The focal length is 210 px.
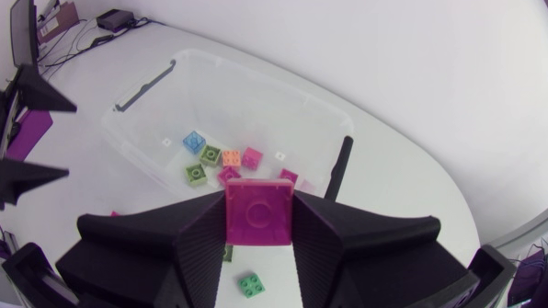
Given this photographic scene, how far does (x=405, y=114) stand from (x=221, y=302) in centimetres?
59.7

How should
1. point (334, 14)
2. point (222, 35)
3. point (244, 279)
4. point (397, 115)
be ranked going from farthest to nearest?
point (222, 35) → point (397, 115) → point (334, 14) → point (244, 279)

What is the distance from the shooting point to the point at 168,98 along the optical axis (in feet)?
0.979

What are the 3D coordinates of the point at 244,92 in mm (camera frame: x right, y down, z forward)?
(-43, -90, 296)

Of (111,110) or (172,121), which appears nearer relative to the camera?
(111,110)

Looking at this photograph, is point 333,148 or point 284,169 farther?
point 284,169

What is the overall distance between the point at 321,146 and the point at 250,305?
0.899ft

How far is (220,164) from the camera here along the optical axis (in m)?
0.381

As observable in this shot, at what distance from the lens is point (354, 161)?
1.451ft

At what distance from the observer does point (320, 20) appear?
418mm

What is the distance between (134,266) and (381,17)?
515 mm

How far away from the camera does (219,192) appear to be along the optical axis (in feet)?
0.299

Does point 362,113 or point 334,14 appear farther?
point 362,113

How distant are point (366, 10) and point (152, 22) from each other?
2.712ft

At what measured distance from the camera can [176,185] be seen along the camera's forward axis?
0.575 feet

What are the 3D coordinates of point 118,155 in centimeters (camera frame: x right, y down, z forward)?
(-32.1, 1.0, 34.6)

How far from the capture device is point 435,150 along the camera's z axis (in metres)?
0.500

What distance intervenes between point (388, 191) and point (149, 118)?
0.489m

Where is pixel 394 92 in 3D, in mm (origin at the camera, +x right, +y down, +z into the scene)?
(315, -152, 459)

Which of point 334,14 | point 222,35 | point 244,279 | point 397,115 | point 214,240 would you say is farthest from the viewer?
point 222,35

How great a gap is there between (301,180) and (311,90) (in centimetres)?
27.7

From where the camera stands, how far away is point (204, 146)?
0.393m

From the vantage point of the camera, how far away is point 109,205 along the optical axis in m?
0.294
